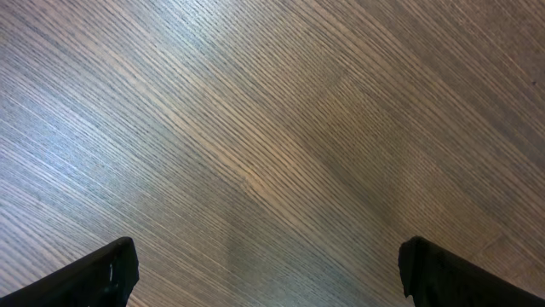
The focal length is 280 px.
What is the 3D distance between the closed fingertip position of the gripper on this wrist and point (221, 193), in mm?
99

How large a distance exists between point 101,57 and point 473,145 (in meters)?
0.241

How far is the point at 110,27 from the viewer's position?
16.1 centimetres

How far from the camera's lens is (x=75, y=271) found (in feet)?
0.222

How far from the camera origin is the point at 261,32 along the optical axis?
16.3cm

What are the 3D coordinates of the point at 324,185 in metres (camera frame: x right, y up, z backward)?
(0.033, -0.021, -0.186)

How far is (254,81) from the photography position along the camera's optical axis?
6.68 inches

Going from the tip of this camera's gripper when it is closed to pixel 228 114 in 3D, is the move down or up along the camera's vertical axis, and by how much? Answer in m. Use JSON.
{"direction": "up", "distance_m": 0.059}

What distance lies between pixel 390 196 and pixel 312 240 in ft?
0.205

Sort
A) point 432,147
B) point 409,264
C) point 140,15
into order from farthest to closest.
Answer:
point 432,147
point 140,15
point 409,264

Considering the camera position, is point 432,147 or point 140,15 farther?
point 432,147

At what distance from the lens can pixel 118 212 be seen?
7.49 inches

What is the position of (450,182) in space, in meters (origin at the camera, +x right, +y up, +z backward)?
(0.120, -0.019, -0.186)

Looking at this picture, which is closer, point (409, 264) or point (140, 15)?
point (409, 264)

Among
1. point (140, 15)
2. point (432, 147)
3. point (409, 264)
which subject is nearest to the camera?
point (409, 264)

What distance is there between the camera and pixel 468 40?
0.164 m

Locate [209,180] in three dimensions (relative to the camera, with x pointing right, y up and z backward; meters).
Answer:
(-0.043, -0.017, -0.185)

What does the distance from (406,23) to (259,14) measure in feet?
0.286

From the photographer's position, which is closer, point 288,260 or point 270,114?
point 270,114

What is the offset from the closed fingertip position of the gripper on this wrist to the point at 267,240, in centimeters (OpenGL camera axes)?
(-0.4, -2.8, -10.1)

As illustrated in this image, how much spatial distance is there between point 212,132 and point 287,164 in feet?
0.173

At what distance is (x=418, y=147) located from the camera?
18.0 centimetres

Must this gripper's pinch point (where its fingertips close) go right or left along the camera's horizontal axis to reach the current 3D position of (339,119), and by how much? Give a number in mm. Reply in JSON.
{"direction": "right", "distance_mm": 42}

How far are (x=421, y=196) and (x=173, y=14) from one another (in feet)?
0.644

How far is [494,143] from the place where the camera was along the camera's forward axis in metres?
0.180

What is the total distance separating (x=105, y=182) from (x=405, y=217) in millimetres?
208

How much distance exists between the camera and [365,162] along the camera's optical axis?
0.599ft
